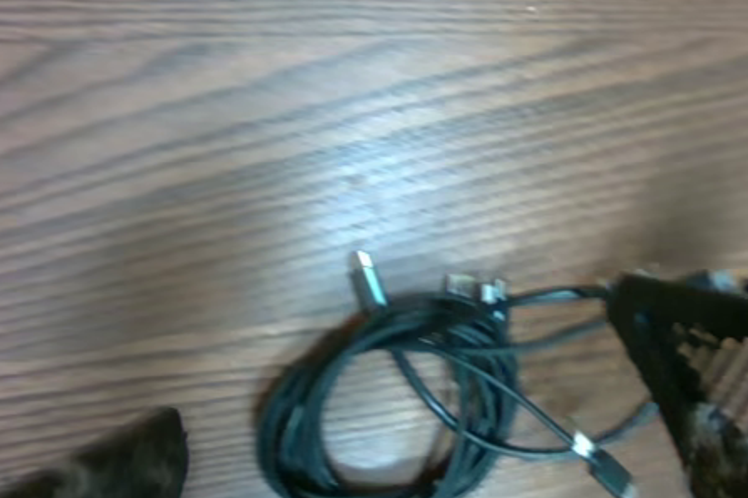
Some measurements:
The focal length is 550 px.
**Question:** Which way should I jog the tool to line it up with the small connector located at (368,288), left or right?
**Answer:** Left, as far as I can tell.

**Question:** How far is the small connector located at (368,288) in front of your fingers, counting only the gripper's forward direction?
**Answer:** Approximately 5.4in.

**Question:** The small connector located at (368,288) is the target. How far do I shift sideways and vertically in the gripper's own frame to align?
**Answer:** Go 1.3in to the left and 1.9in down.

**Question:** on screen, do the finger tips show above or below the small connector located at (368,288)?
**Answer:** In the shot, the finger tips are below the small connector located at (368,288).

